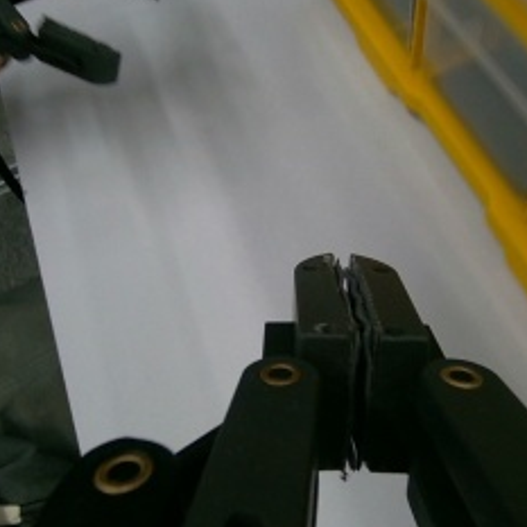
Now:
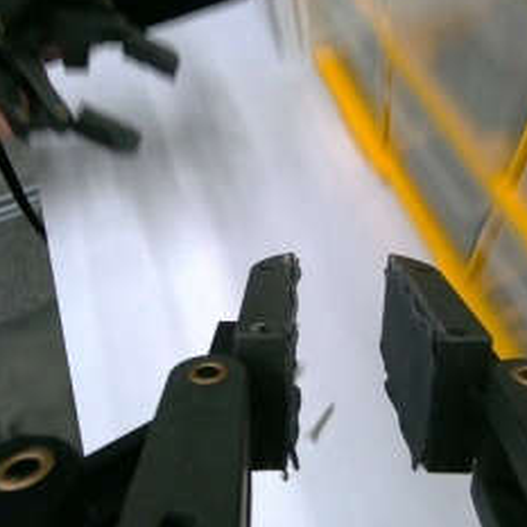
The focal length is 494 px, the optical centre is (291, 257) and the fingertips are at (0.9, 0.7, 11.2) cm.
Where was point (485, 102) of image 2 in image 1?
out of view
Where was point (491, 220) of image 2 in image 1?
out of view
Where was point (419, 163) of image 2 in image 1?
[471, 75]
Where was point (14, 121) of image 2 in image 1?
out of view
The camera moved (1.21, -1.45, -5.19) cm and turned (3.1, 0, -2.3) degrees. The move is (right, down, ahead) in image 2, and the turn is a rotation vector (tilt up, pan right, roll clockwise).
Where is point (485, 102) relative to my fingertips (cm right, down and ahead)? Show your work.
Match in image 1: out of view, so can't triangulate
Estimated depth: about 20.9 cm
Right of the camera = (x - centre x) * depth / focal length = (485 - 291) * 20.9 / 494 = 8.2 cm
Down from the camera = (y - centre y) * depth / focal length = (102 - 257) * 20.9 / 494 = -6.6 cm
From the fingertips = (right, down, depth) - fingertips = (8.2, -6.6, 20.9) - (0.9, 0.7, 11.2) = (7.3, -7.3, 9.7) cm
Would the fingertips close on that exact spot? no
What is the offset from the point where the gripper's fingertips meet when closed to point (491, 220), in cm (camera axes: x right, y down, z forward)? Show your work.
Match in image 1: out of view, so can't triangulate
Estimated depth: about 23.6 cm
Right of the camera = (x - centre x) * depth / focal length = (491 - 291) * 23.6 / 494 = 9.6 cm
Down from the camera = (y - centre y) * depth / focal length = (220 - 257) * 23.6 / 494 = -1.8 cm
From the fingertips = (right, down, depth) - fingertips = (9.6, -1.8, 23.6) - (0.9, 0.7, 11.2) = (8.7, -2.5, 12.4) cm
Would the fingertips close on that exact spot? no
